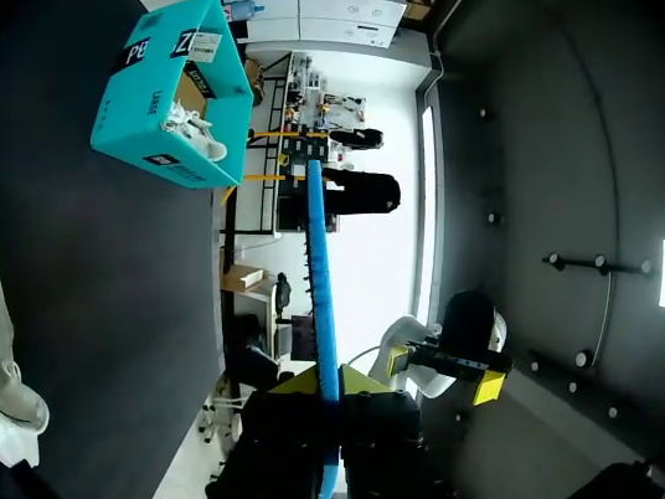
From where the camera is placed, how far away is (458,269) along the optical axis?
10.113 feet

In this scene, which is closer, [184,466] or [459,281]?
[184,466]

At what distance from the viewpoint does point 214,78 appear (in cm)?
52.0

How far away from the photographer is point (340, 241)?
10.648 feet

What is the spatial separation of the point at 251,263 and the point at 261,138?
5.320 feet

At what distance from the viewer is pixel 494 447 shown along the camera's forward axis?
6.766ft

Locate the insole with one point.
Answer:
[321,272]

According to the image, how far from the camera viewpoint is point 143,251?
0.432 metres

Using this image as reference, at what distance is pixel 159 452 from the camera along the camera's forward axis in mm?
357

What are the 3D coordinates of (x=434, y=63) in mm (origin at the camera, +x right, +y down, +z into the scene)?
(1379, -2558, 2715)

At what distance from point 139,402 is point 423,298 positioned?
10.221 ft

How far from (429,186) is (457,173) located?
462mm

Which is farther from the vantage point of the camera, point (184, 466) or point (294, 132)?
point (294, 132)

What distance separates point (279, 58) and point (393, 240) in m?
2.867

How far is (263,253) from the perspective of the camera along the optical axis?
319.9 centimetres

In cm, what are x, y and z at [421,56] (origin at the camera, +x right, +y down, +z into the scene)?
(118.2, -262.9, 268.1)

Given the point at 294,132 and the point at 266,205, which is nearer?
the point at 294,132

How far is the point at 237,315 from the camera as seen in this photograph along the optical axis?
3112 mm
